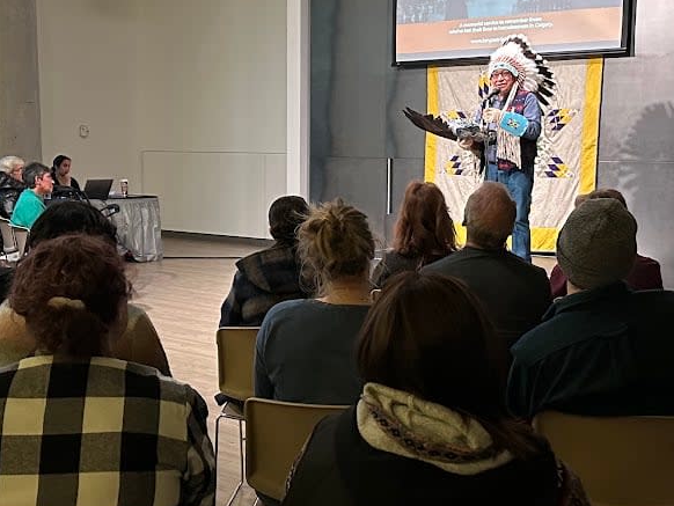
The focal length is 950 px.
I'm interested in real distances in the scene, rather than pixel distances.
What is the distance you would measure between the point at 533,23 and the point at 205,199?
5218 mm

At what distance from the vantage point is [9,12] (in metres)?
8.50

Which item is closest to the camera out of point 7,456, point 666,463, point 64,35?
point 7,456

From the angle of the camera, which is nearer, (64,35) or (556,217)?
(556,217)

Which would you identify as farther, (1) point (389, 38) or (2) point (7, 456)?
(1) point (389, 38)

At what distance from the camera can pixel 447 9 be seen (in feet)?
29.2

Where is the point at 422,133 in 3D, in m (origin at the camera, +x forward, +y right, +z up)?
(9.18, 0.81, 1.15)

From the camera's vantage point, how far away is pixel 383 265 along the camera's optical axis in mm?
3793

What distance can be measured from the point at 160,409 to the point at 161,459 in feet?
0.24

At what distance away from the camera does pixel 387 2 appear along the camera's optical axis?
9259mm

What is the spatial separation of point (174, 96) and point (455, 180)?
4845mm

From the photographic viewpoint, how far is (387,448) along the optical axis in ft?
4.64

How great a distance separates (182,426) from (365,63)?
835 cm

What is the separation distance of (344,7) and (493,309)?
7.06 metres

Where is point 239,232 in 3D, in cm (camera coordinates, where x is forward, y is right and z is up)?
(1179, -122, 26)

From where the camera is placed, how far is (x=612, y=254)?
2377 mm

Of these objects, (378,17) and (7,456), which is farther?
(378,17)

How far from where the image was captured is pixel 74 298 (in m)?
1.50

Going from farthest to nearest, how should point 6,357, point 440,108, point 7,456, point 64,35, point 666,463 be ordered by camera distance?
point 64,35, point 440,108, point 666,463, point 6,357, point 7,456

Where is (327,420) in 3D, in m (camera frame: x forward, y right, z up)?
(1.58, -0.02, -0.28)

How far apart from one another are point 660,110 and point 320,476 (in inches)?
277

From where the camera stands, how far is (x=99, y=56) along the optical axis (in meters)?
12.1

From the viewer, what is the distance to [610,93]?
318 inches
